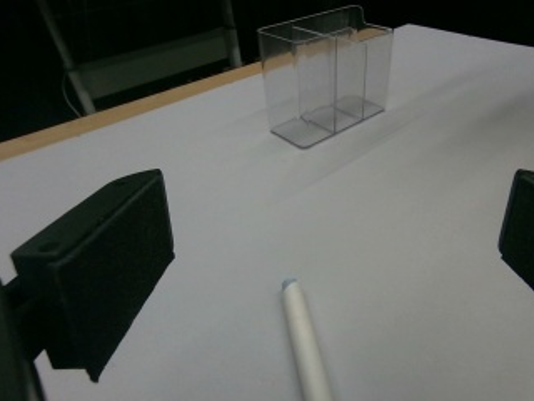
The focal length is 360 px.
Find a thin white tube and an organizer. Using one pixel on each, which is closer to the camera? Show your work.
Thin white tube: pixel (304, 343), depth ≈ 19.0 cm
Organizer: pixel (324, 50), depth ≈ 31.7 cm
Comparison: 19.0 < 31.7
Closer to the camera: thin white tube
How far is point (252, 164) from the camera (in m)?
0.35
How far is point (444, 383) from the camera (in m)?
0.18
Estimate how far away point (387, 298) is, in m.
0.22
